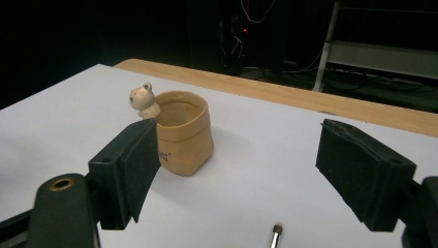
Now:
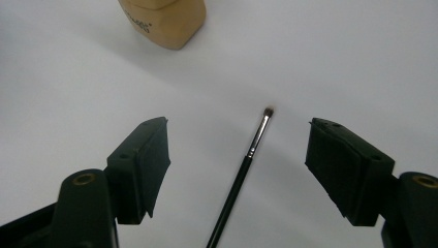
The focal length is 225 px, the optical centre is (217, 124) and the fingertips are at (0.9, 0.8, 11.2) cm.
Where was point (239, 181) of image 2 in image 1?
out of view
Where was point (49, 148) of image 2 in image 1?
out of view
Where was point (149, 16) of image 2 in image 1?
[170, 147]
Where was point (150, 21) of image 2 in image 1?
[170, 151]
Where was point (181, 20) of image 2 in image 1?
[195, 150]
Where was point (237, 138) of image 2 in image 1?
out of view
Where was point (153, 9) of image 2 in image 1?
[174, 141]
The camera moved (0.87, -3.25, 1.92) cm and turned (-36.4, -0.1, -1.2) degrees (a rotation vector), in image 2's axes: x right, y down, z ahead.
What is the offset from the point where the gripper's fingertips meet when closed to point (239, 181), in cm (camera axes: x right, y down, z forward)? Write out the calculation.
Same point in image 1: out of view, so can't triangulate
Estimated depth ≈ 19.3 cm
Right of the camera = (x − centre x) × depth / focal length = (239 − 217) × 19.3 / 225 = 1.9 cm
Down from the camera = (y − centre y) × depth / focal length = (181 − 124) × 19.3 / 225 = 4.9 cm
From the fingertips = (right, down, depth) − fingertips = (1.9, 4.9, 19.3) − (0.9, 0.8, 11.2) = (1.0, 4.1, 8.1) cm
Between the fingers? no
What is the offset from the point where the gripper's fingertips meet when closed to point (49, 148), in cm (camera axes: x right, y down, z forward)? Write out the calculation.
Same point in image 1: out of view, so can't triangulate
Estimated depth ≈ 21.6 cm
Right of the camera ≈ -16.4 cm
Down from the camera ≈ 2.3 cm
From the fingertips = (right, down, depth) − fingertips = (-16.4, 2.3, 21.6) − (0.9, 0.8, 11.2) = (-17.3, 1.5, 10.4) cm
Between the fingers? no
